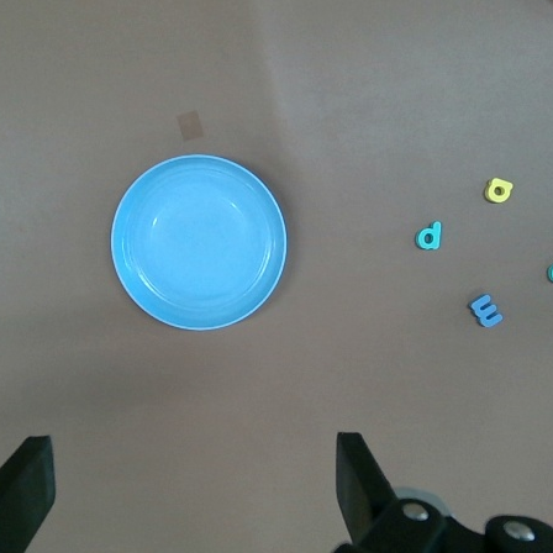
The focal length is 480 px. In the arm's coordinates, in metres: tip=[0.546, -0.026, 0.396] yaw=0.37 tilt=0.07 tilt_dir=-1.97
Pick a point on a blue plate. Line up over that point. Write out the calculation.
Blue plate: pixel (200, 231)
Going straight down, the gripper lands at: (235, 267)
Error right in the picture: about -0.039 m
Error up in the picture: about 0.043 m
Picture right, in the arm's axes = (cos(yaw), sin(yaw)) = (cos(0.37), sin(0.37)) = (0.932, 0.362)
Picture up, in the arm's axes = (-sin(yaw), cos(yaw)) = (-0.362, 0.932)
Move = error right * picture right + error up * picture up = -0.039 * (0.932, 0.362) + 0.043 * (-0.362, 0.932) = (-0.052, 0.026) m
New position = tip + move = (0.546, -0.026) + (-0.052, 0.026) = (0.494, 0.000) m
Distance to move = sqrt((-0.052)^2 + 0.026^2) = 0.058 m
Lined up before moving (within 0.02 m)? 0.058 >= 0.02, so no
